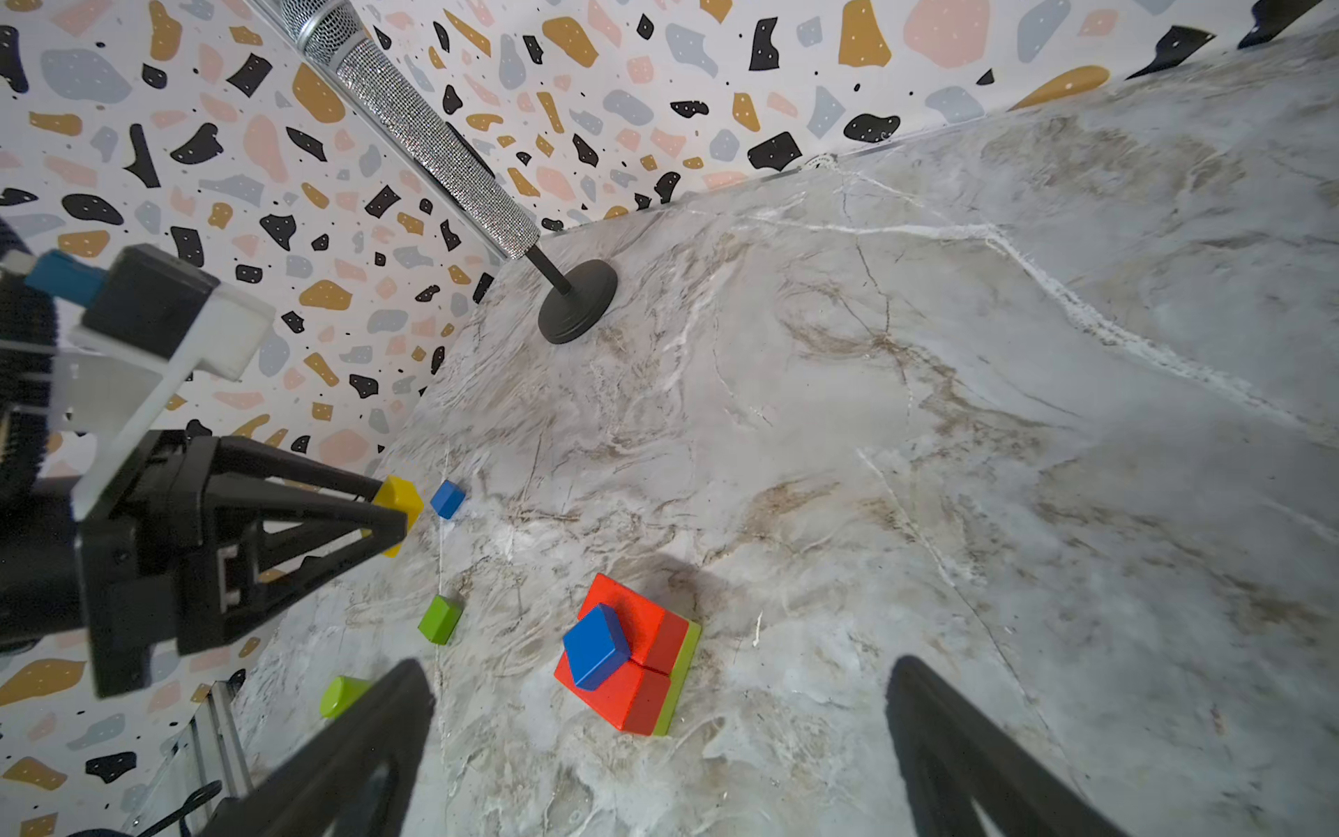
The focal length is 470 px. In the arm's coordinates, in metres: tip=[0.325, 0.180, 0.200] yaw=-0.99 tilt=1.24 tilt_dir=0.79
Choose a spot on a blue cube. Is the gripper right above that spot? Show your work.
Blue cube: pixel (598, 647)
Spot straight below the gripper: (870, 769)
Error right in the image ≈ -0.114 m
Error up in the image ≈ 0.053 m
Image right, in the arm's axes = (cos(yaw), sin(yaw)) = (cos(-0.99), sin(-0.99)) = (0.549, -0.836)
Image up, in the arm's axes = (-sin(yaw), cos(yaw)) = (0.836, 0.549)
Move = error right × image right + error up × image up = -0.114 × (0.549, -0.836) + 0.053 × (0.836, 0.549) = (-0.018, 0.124) m
Goal = tip + move = (0.325, 0.180) + (-0.018, 0.124) = (0.307, 0.304) m
Distance to move = √((-0.018)² + 0.124²) = 0.125 m
Lined up (within 0.02 m)? 0.125 ≥ 0.02, so no
